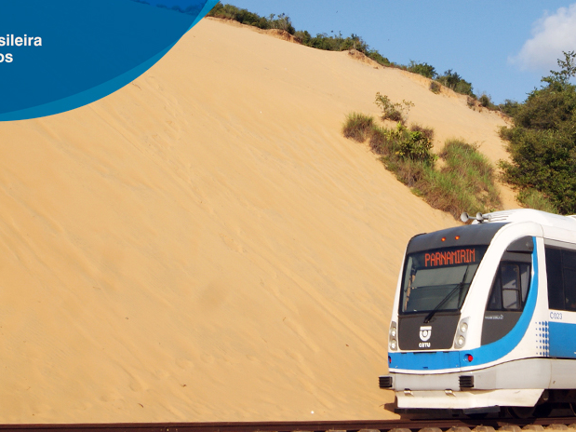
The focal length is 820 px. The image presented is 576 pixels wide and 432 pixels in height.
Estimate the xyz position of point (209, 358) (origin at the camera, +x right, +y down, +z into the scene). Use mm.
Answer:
(-1305, 2448, 14480)

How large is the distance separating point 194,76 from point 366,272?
474 inches

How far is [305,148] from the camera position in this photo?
2711 cm

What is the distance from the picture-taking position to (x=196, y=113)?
25.5 metres

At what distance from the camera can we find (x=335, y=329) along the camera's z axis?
55.9ft

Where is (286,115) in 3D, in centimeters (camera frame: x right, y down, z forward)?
(-3, -354, 2944)

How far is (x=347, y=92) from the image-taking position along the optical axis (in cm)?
3727

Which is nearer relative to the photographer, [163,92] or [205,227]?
[205,227]

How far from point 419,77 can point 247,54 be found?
13714 millimetres

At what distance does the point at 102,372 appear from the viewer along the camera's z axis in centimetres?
1307

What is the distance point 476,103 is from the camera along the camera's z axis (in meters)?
48.1

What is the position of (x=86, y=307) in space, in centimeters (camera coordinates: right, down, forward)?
(-339, 156, 1473)

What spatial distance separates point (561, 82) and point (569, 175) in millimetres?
16544

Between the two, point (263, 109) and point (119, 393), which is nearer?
point (119, 393)

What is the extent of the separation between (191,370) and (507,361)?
17.9ft

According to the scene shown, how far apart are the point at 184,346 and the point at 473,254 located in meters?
5.51

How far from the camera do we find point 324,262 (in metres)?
19.9

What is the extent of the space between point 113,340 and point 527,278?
6.86 meters

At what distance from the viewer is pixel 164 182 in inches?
797

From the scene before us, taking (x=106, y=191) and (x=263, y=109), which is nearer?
(x=106, y=191)

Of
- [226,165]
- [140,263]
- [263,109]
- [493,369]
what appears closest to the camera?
[493,369]

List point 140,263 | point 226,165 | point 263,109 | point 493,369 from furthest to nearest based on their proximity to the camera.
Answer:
point 263,109, point 226,165, point 140,263, point 493,369

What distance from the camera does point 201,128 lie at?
80.1 ft
